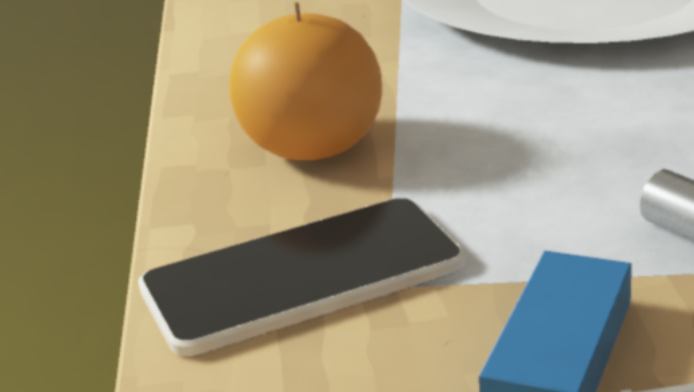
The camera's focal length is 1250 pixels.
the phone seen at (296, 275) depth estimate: 56.7 centimeters
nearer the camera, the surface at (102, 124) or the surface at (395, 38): the surface at (395, 38)
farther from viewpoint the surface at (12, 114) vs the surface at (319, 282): the surface at (12, 114)
